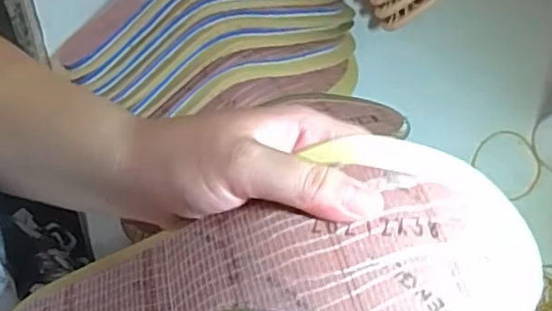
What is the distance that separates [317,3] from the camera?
55.2cm

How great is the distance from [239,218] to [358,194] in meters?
0.053

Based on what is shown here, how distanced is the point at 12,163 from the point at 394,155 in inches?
7.85

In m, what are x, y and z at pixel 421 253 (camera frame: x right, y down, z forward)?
(0.058, 0.041, 0.260)

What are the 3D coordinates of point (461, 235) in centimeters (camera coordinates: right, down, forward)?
(7.7, 3.5, 27.1)

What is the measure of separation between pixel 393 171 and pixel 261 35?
0.866 feet

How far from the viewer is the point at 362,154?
290 mm

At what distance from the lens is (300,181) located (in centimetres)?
26.0

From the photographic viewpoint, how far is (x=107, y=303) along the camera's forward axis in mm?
273

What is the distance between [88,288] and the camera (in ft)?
0.932

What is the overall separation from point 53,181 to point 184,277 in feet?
0.358

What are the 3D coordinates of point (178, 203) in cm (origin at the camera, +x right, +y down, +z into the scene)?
(-4.5, 2.2, 28.0)

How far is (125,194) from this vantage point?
302 mm

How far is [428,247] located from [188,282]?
10.1 cm

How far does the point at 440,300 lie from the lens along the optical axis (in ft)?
0.809

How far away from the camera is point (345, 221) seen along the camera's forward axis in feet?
0.864

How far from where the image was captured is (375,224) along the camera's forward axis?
0.870ft

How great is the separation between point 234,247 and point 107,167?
0.079 metres
